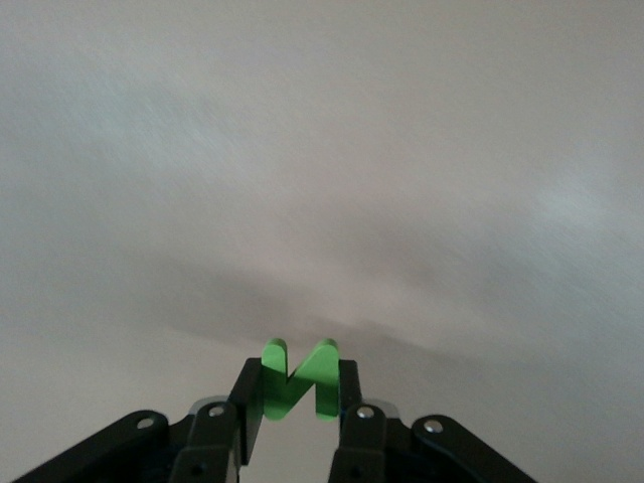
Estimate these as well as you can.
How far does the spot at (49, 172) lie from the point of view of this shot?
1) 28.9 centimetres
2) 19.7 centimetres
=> 2) 19.7 centimetres
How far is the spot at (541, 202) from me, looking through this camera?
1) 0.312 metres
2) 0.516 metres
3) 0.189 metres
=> 3) 0.189 metres
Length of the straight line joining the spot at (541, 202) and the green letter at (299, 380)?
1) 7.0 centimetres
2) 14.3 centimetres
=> 2) 14.3 centimetres
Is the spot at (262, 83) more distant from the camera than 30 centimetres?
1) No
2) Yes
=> 1) No
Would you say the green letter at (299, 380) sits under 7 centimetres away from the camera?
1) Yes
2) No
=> 2) No
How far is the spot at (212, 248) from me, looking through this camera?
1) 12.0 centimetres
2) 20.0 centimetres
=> 2) 20.0 centimetres
